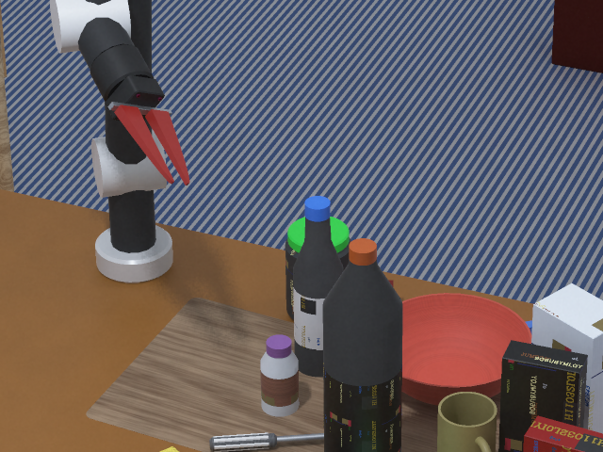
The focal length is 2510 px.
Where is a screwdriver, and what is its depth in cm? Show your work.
Location: (257, 441)
Opposite edges: (209, 444), (323, 437)
Span in pixels = sqrt((323 - 209)^2 + (444 - 437)^2) = 114 px
True span ≈ 13.3 cm
Depth = focal length * true span / span in pixels = 2510 * 13.3 / 114 = 292.8 cm
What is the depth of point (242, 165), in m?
5.27
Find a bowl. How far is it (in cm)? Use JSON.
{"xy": [456, 345], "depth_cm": 306.8}
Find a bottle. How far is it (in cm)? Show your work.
Location: (363, 357)
Opposite edges: (323, 345), (401, 345)
Span in pixels = 401 - 323 = 78 px
True span ≈ 8.6 cm
Depth = focal length * true span / span in pixels = 2510 * 8.6 / 78 = 276.7 cm
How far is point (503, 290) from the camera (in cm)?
486.9
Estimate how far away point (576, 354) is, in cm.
276.1
